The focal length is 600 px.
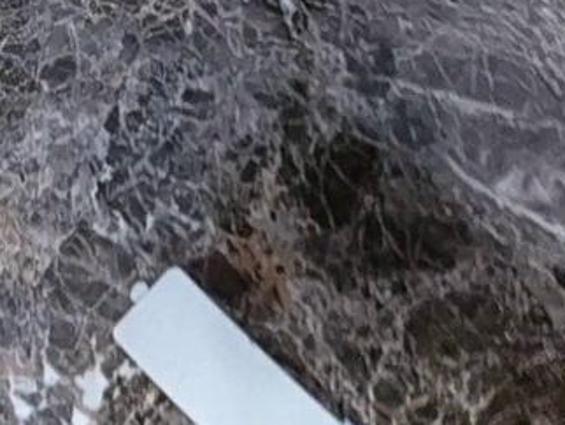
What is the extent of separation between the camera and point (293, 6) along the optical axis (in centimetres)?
14.6

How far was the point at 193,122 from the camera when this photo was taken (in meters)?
0.146

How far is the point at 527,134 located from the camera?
5.42 inches

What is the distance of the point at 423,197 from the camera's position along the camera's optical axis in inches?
5.48

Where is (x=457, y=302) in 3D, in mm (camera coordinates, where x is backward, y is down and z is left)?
(-137, 22, -41)

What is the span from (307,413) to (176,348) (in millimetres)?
35

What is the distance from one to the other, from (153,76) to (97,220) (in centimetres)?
3.9

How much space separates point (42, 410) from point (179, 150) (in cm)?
7.7

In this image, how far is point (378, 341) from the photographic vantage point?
0.138 meters

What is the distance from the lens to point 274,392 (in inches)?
5.47

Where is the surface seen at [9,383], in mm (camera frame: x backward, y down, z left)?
(-146, 46, 73)

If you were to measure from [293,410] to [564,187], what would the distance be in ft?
0.277

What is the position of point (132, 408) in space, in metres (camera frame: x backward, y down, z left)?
(-0.142, 0.049, 0.037)

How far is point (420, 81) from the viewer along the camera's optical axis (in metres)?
0.141

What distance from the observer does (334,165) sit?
142 millimetres

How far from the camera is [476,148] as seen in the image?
0.139 m

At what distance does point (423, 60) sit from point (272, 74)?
3.7cm

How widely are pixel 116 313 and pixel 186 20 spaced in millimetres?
76
